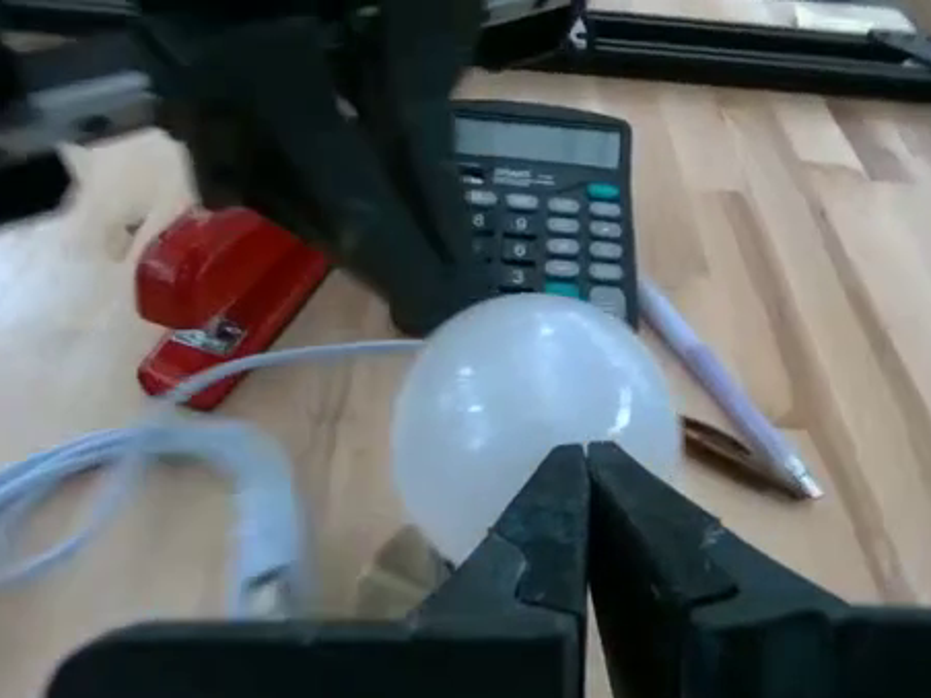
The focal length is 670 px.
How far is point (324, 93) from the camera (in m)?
0.14
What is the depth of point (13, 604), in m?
0.22
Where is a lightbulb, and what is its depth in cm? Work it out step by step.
Position in the image: (532, 421)
Opposite edges: (392, 463), (656, 362)
Size in the image = √((656 − 392)² + (463 − 362)²) = 283 px
Real size ≈ 5.7 cm
Depth = focal length × real size / size in the image = 670 × 5.7 / 283 = 13.5 cm
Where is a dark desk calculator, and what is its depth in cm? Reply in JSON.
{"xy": [542, 196], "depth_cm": 35.5}
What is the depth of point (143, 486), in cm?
25.4
